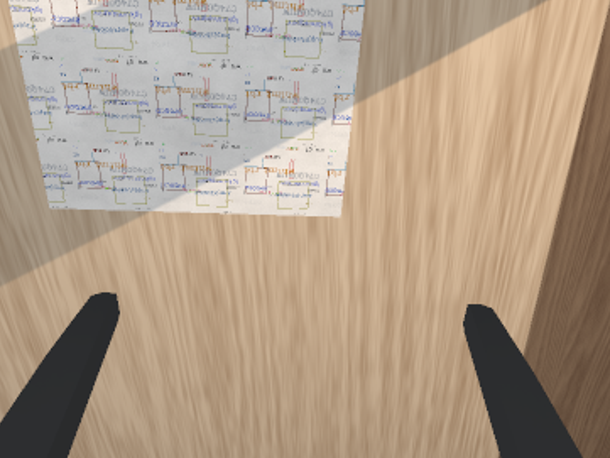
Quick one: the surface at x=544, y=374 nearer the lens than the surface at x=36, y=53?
no
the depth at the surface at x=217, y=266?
The depth is 45.6 cm.
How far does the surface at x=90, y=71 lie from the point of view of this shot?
It's roughly 35.7 cm from the lens.
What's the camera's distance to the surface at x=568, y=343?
Estimated at 169.7 cm.
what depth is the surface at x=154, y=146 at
Close to 39.0 cm.
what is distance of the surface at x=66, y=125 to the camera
Depth: 37.9 cm.
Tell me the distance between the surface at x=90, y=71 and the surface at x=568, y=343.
165.9 cm
